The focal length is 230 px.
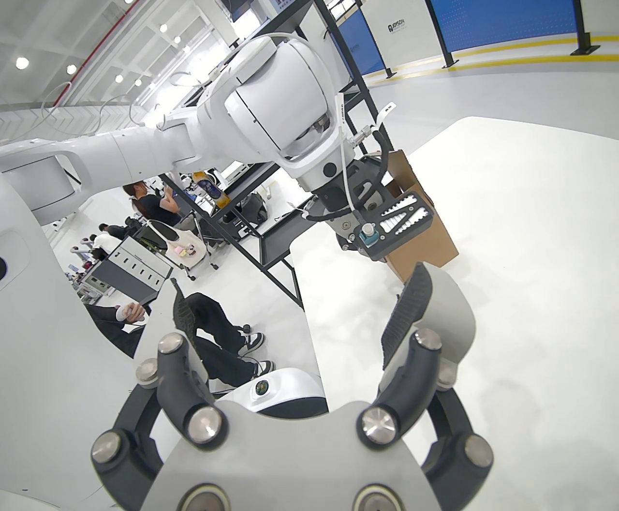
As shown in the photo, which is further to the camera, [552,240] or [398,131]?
[398,131]

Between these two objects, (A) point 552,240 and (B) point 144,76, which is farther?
(B) point 144,76

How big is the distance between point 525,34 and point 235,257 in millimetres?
3251

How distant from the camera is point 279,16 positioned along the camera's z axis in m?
0.728

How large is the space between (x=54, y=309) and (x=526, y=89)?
2540mm

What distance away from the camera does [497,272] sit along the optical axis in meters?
0.313

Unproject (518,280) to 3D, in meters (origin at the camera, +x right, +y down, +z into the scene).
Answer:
(0.284, 0.024, 0.291)

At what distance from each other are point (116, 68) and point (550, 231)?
6.034m

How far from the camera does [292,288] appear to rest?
5.306 feet

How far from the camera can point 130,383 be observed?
1.109 ft

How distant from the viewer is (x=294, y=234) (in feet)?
3.689

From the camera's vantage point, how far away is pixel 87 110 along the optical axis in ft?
13.236

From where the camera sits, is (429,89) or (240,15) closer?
(429,89)

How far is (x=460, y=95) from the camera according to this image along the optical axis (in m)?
1.913

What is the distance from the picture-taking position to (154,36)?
12.539ft

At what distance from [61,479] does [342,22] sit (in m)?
5.525

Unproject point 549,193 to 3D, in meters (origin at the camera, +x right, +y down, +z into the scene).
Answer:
(0.385, -0.106, 0.331)
